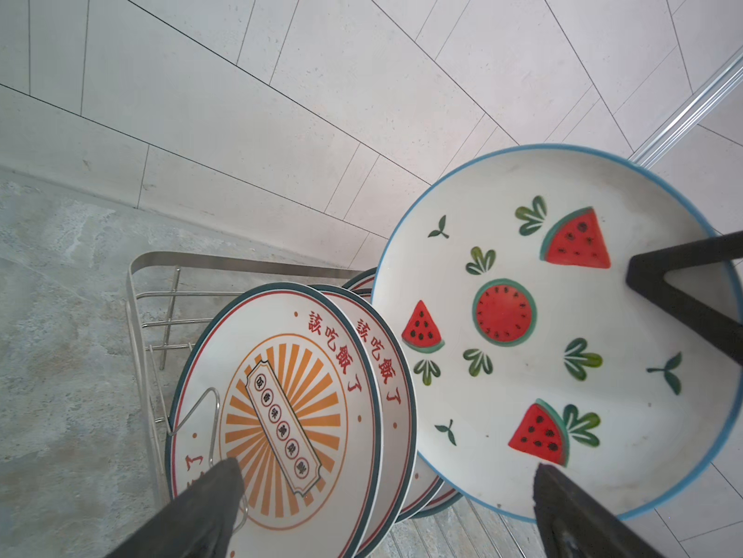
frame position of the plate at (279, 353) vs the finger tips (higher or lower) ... Higher.
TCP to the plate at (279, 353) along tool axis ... 12.4 centimeters.
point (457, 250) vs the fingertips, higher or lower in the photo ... Higher.
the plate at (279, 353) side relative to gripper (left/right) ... Left.
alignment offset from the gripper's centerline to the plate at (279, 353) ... 7.5 centimeters left, then 4.7 centimeters down.
